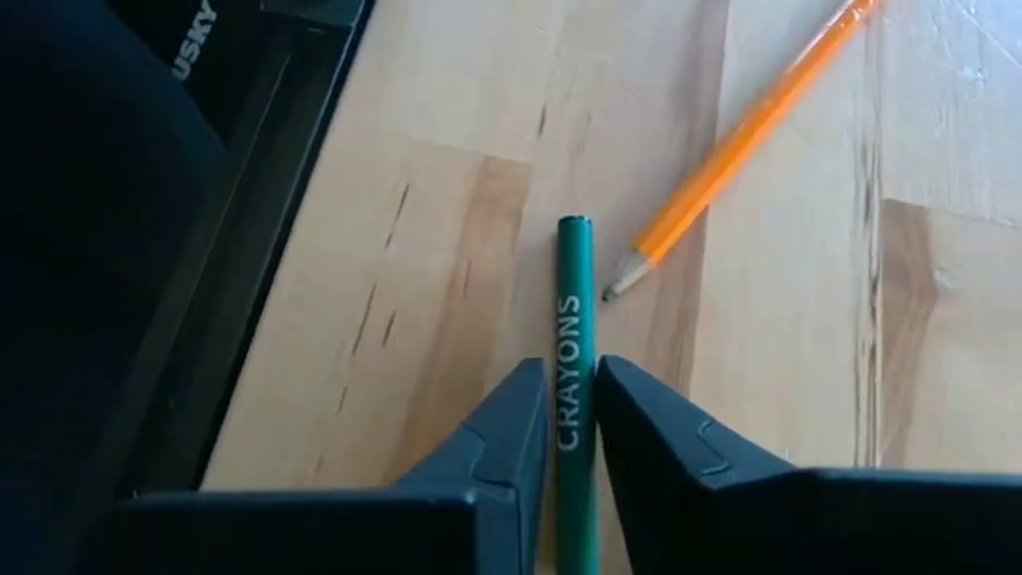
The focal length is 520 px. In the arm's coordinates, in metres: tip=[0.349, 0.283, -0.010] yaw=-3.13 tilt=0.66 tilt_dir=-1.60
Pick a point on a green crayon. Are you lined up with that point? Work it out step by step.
Green crayon: pixel (574, 321)
Where the gripper would land, going straight down: (571, 377)
Error right in the image ~ -0.003 m
Error up in the image ~ 0.006 m
Image right, in the arm's axes = (cos(yaw), sin(yaw)) = (cos(-3.13), sin(-3.13)) = (-1.000, -0.012)
Image up, in the arm's axes = (-sin(yaw), cos(yaw)) = (0.012, -1.000)
Move = error right * image right + error up * image up = -0.003 * (-1.000, -0.012) + 0.006 * (0.012, -1.000) = (0.003, -0.006) m
Goal = tip + move = (0.349, 0.283) + (0.003, -0.006) = (0.352, 0.277) m
Distance to move = sqrt(0.003**2 + (-0.006)**2) = 0.007 m
Lined up (within 0.02 m)? 0.007 < 0.02, so yes
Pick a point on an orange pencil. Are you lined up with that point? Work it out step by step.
Orange pencil: pixel (743, 134)
Where the gripper would land, going straight down: (571, 377)
Error right in the image ~ 0.034 m
Error up in the image ~ 0.047 m
Image right, in the arm's axes = (cos(yaw), sin(yaw)) = (cos(-3.13), sin(-3.13)) = (-1.000, -0.012)
Image up, in the arm's axes = (-sin(yaw), cos(yaw)) = (0.012, -1.000)
Move = error right * image right + error up * image up = 0.034 * (-1.000, -0.012) + 0.047 * (0.012, -1.000) = (-0.033, -0.047) m
Goal = tip + move = (0.349, 0.283) + (-0.033, -0.047) = (0.316, 0.236) m
Distance to move = sqrt((-0.033)**2 + (-0.047)**2) = 0.057 m
Lined up (within 0.02 m)? 0.057 >= 0.02, so no
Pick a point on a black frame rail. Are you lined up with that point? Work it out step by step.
Black frame rail: pixel (273, 240)
Where the gripper would land, going straight down: (571, 377)
Error right in the image ~ -0.058 m
Error up in the image ~ 0.023 m
Image right, in the arm's axes = (cos(yaw), sin(yaw)) = (cos(-3.13), sin(-3.13)) = (-1.000, -0.012)
Image up, in the arm's axes = (-sin(yaw), cos(yaw)) = (0.012, -1.000)
Move = error right * image right + error up * image up = -0.058 * (-1.000, -0.012) + 0.023 * (0.012, -1.000) = (0.058, -0.022) m
Goal = tip + move = (0.349, 0.283) + (0.058, -0.022) = (0.407, 0.261) m
Distance to move = sqrt(0.058**2 + (-0.022)**2) = 0.062 m
Lined up (within 0.02 m)? 0.062 >= 0.02, so no
